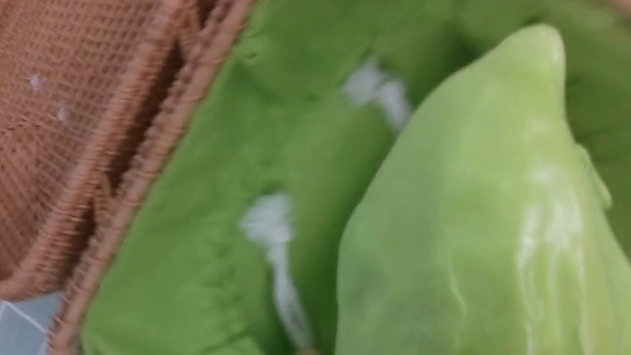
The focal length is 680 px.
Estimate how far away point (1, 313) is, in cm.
43.9
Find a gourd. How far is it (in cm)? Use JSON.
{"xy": [494, 304], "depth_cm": 8.4}
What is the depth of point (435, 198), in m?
0.093
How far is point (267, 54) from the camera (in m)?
0.222
